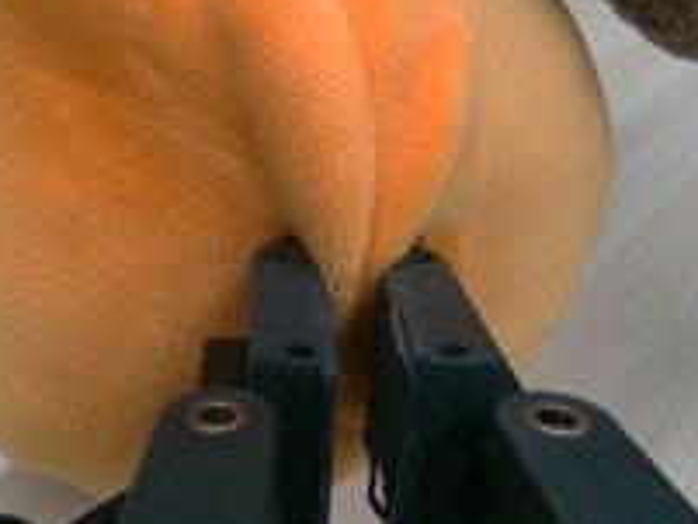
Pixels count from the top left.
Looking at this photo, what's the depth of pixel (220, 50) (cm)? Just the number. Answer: 8.6
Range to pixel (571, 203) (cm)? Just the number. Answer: 13.5
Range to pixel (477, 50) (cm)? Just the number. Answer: 10.2
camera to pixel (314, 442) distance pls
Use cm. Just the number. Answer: 7.7
